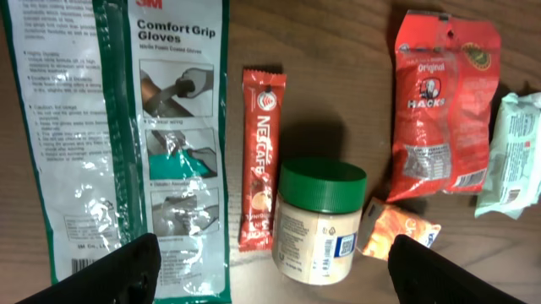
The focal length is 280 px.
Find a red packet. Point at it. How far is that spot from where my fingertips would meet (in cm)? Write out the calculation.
Where the fingertips would meet: at (269, 249), depth ~ 9.5 cm
Red packet: at (264, 84), depth ~ 21.0 cm
Forward = object depth - fingertip depth = 21.0 - 9.5 = 11.5 cm
Right of the fingertips ~ -0.5 cm
Down from the fingertips ~ -8.5 cm
Distance = sqrt(forward**2 + right**2 + down**2) = sqrt(11.5**2 + (-0.5)**2 + (-8.5)**2) = 14.3 cm
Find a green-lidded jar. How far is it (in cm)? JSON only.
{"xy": [322, 186], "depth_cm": 18.3}
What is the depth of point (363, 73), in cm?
23.6
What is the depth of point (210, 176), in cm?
21.4
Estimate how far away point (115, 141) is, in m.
0.192
